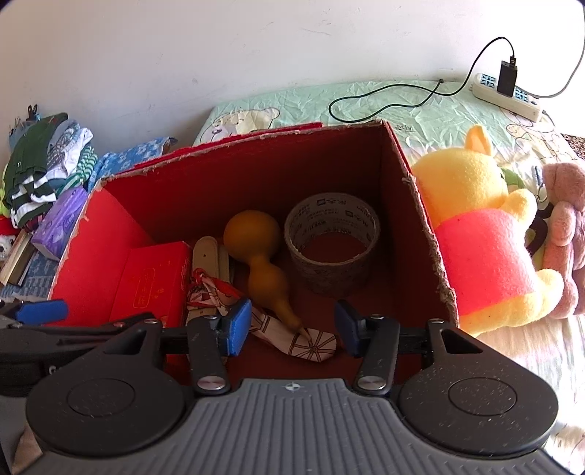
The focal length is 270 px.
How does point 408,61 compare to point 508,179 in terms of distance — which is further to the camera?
point 408,61

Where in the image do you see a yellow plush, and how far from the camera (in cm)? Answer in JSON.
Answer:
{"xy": [483, 234], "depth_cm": 15.2}

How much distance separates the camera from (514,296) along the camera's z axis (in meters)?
0.124

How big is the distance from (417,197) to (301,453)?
14.4 cm

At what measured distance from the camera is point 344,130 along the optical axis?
0.205 meters

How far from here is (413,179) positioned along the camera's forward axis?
0.153 metres

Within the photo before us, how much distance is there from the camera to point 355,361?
216 millimetres

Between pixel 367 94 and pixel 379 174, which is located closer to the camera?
pixel 379 174

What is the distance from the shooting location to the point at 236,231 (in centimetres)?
26.1

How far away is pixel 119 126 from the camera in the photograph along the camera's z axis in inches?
23.93

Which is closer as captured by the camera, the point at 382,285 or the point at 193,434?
the point at 193,434

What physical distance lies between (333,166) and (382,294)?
0.413 feet

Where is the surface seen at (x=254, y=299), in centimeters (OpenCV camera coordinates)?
(-3.6, 5.7, 24.4)

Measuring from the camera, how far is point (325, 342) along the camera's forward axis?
22.7 centimetres

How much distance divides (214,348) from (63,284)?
0.213 metres

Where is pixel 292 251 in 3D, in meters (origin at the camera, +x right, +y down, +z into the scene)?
(-0.001, 0.011, 0.226)

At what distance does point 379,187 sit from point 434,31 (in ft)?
1.505

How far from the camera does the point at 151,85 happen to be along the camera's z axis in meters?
0.520
